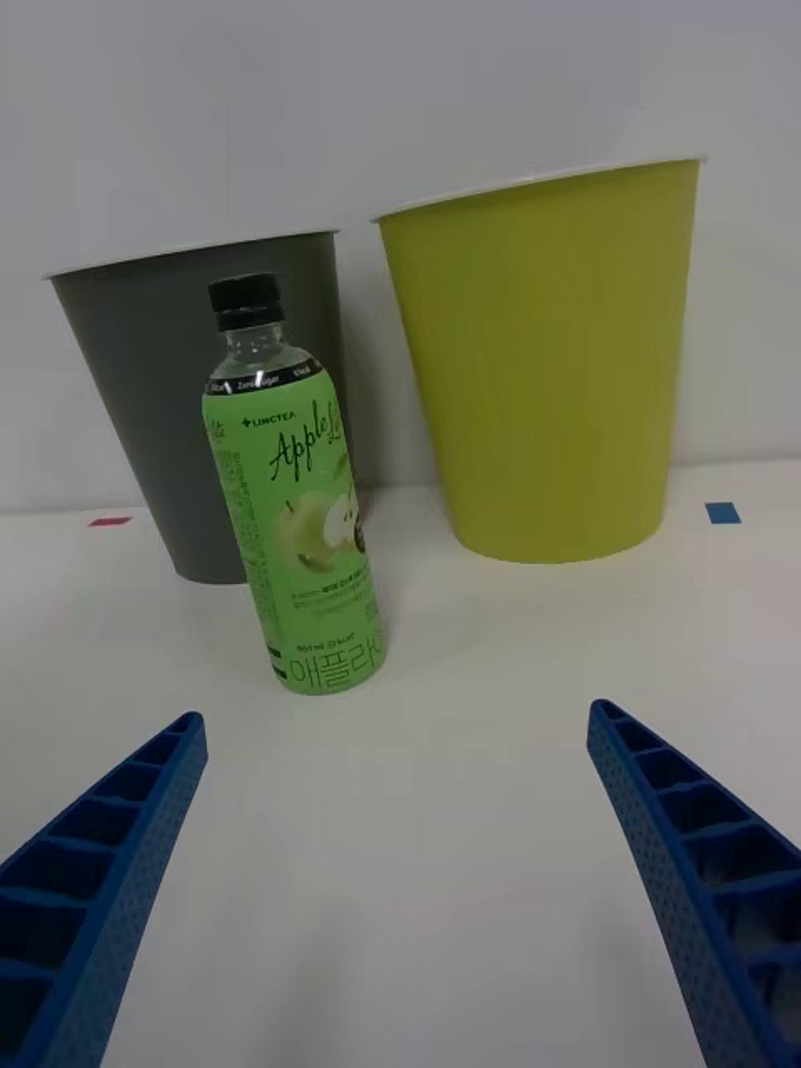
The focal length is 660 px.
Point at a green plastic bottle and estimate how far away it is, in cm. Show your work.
Pixel: (296, 501)
Edges: (241, 279), (333, 693)
Size in the image = sqrt((333 - 241)**2 + (693 - 279)**2) = 424 px
Actual size ~ 20.7 cm
Depth = focal length * actual size / size in the image = 660 * 20.7 / 424 = 32.2 cm
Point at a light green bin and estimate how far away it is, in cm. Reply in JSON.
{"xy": [543, 359], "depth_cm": 37.8}
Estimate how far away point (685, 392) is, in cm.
54.5
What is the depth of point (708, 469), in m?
0.554
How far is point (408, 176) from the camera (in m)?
0.501
